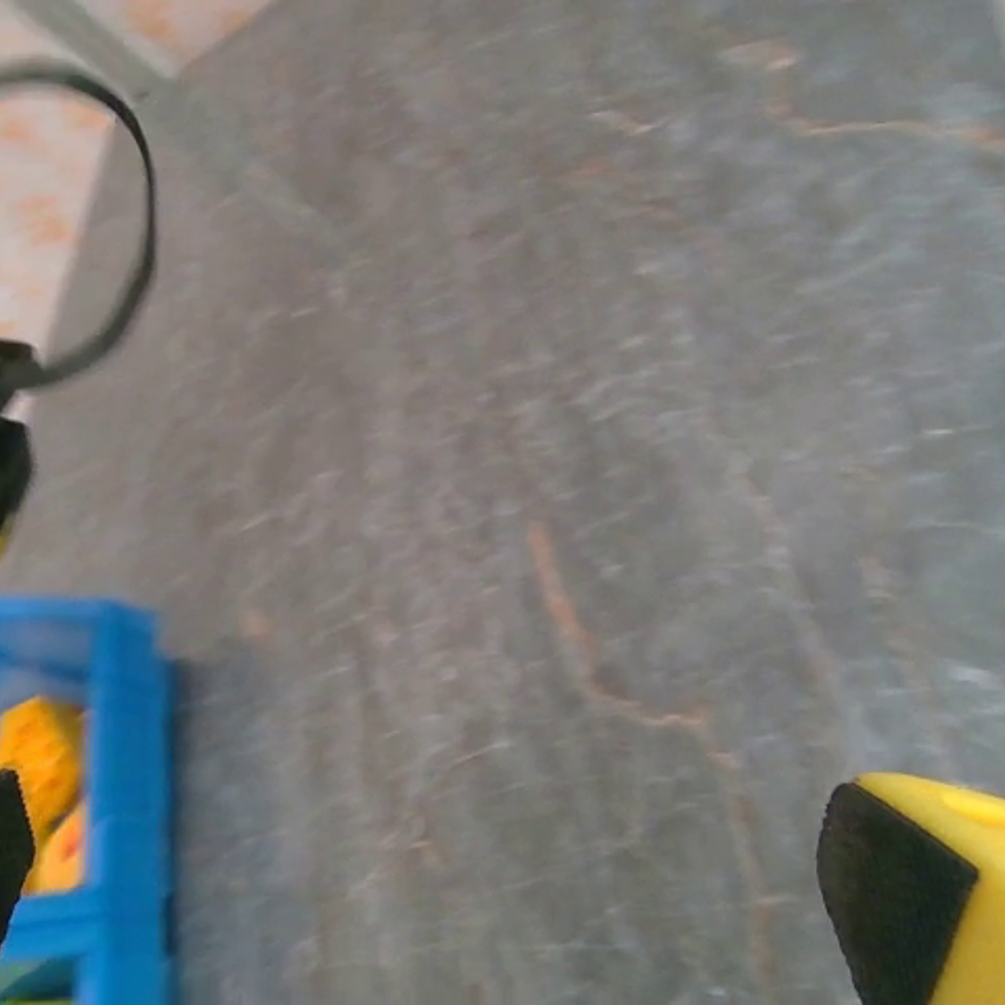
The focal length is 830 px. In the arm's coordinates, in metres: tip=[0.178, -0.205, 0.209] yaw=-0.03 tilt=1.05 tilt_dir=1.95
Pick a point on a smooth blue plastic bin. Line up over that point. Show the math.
Smooth blue plastic bin: at (93, 943)
Going straight down, the gripper lands at: (829, 872)
Error right in the picture ≈ -0.274 m
Error up in the picture ≈ -0.021 m
Picture right, in the arm's axes = (cos(yaw), sin(yaw)) = (cos(-0.03), sin(-0.03)) = (1.000, -0.030)
Picture up, in the arm's axes = (-sin(yaw), cos(yaw)) = (0.030, 1.000)
Move = error right × picture right + error up × picture up = -0.274 × (1.000, -0.030) + (-0.021) × (0.030, 1.000) = (-0.275, -0.013) m
New position = tip + move = (0.178, -0.205) + (-0.275, -0.013) = (-0.097, -0.218) m
Distance to move = √((-0.275)² + (-0.013)²) = 0.275 m
Lined up already (within 0.02 m)? 0.275 ≥ 0.02, so no
